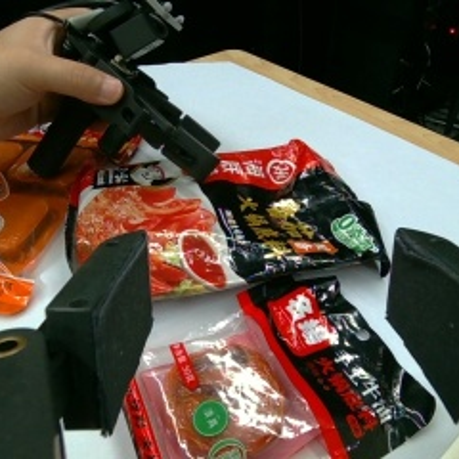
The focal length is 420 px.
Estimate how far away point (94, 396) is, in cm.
7.1
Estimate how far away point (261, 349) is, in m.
0.232
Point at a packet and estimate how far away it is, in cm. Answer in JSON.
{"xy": [272, 220], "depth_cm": 30.1}
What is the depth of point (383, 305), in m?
0.274
